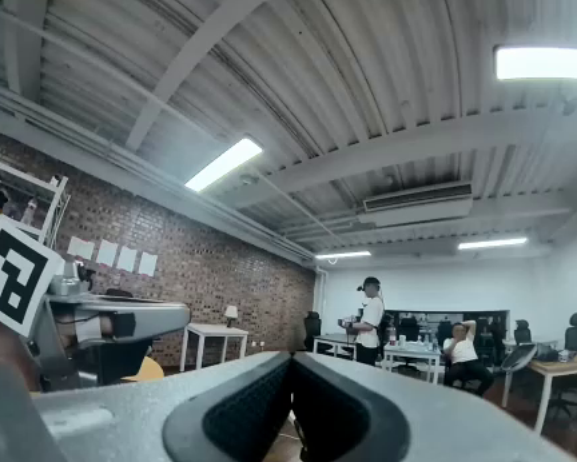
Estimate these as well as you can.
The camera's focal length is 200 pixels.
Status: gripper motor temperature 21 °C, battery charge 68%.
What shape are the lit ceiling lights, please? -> Long rectangles
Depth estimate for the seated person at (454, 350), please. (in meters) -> 2.03
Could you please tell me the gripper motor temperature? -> The gripper motor temperature is 21 °C.
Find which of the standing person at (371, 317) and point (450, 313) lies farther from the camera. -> point (450, 313)
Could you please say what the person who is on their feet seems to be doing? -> Holding a device in their hands
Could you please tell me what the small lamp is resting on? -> The small lamp is on a white table.
